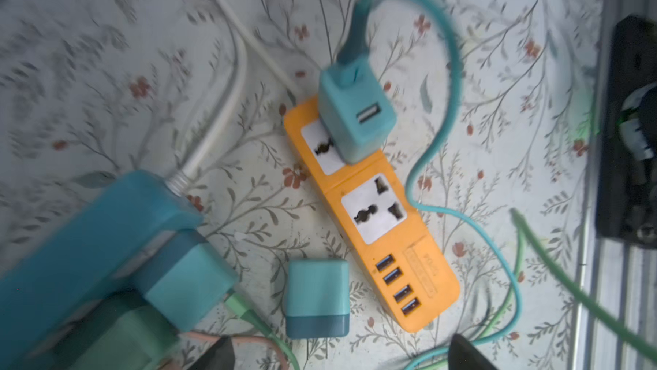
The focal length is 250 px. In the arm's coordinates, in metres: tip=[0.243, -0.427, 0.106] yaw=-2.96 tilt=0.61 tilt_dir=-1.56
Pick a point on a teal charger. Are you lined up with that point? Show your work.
Teal charger: pixel (355, 118)
Going straight down, the gripper lands at: (328, 307)
Error right in the image ≈ 0.009 m
Error up in the image ≈ 0.093 m
Image right, in the arm's axes = (cos(yaw), sin(yaw)) = (cos(-2.96), sin(-2.96)) = (-0.984, -0.181)
Image up, in the arm's axes = (-sin(yaw), cos(yaw)) = (0.181, -0.984)
Move = error right × image right + error up × image up = 0.009 × (-0.984, -0.181) + 0.093 × (0.181, -0.984) = (0.008, -0.093) m
New position = tip + move = (0.243, -0.427) + (0.008, -0.093) = (0.251, -0.520) m
Length of the move = √(0.008² + (-0.093)²) = 0.093 m
Lined up (within 0.02 m)? 0.093 ≥ 0.02, so no
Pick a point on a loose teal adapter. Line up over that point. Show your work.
Loose teal adapter: pixel (316, 297)
Going straight down, the gripper lands at: (328, 307)
Error right in the image ≈ -0.008 m
Error up in the image ≈ 0.007 m
Image right, in the arm's axes = (cos(yaw), sin(yaw)) = (cos(-2.96), sin(-2.96)) = (-0.984, -0.181)
Image up, in the arm's axes = (-sin(yaw), cos(yaw)) = (0.181, -0.984)
Move = error right × image right + error up × image up = -0.008 × (-0.984, -0.181) + 0.007 × (0.181, -0.984) = (0.009, -0.005) m
New position = tip + move = (0.243, -0.427) + (0.009, -0.005) = (0.252, -0.432) m
Length of the move = √(0.009² + (-0.005)²) = 0.010 m
Lined up already (within 0.02 m)? 0.010 < 0.02, so yes
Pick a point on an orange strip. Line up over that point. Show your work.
Orange strip: pixel (372, 217)
Going straight down, the gripper lands at: (328, 307)
Error right in the image ≈ 0.028 m
Error up in the image ≈ 0.053 m
Image right, in the arm's axes = (cos(yaw), sin(yaw)) = (cos(-2.96), sin(-2.96)) = (-0.984, -0.181)
Image up, in the arm's axes = (-sin(yaw), cos(yaw)) = (0.181, -0.984)
Move = error right × image right + error up × image up = 0.028 × (-0.984, -0.181) + 0.053 × (0.181, -0.984) = (-0.018, -0.057) m
New position = tip + move = (0.243, -0.427) + (-0.018, -0.057) = (0.225, -0.484) m
Length of the move = √((-0.018)² + (-0.057)²) = 0.060 m
Lined up already (within 0.02 m)? 0.060 ≥ 0.02, so no
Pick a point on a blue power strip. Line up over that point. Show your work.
Blue power strip: pixel (82, 236)
Going straight down, the gripper lands at: (328, 307)
Error right in the image ≈ -0.122 m
Error up in the image ≈ 0.042 m
Image right, in the arm's axes = (cos(yaw), sin(yaw)) = (cos(-2.96), sin(-2.96)) = (-0.984, -0.181)
Image up, in the arm's axes = (-sin(yaw), cos(yaw)) = (0.181, -0.984)
Move = error right × image right + error up × image up = -0.122 × (-0.984, -0.181) + 0.042 × (0.181, -0.984) = (0.128, -0.019) m
New position = tip + move = (0.243, -0.427) + (0.128, -0.019) = (0.371, -0.446) m
Length of the move = √(0.128² + (-0.019)²) = 0.129 m
Lined up already (within 0.02 m)? 0.129 ≥ 0.02, so no
